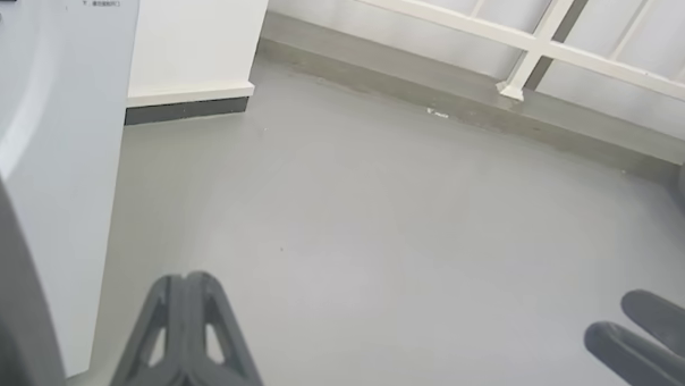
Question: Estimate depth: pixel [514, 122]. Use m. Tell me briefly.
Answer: About 1.75 meters from the camera.

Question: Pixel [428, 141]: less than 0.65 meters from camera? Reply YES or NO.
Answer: NO

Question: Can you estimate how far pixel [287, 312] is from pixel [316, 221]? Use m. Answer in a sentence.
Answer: They're about 0.27 meters apart.

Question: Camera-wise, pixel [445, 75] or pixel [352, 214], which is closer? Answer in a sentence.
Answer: Pixel [352, 214] is closer to the camera.

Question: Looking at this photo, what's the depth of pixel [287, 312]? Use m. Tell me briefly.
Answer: Roughly 0.86 meters.

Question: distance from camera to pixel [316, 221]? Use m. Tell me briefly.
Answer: Roughly 1.10 meters.

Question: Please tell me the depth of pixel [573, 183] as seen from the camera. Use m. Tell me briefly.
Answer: Around 1.64 meters.

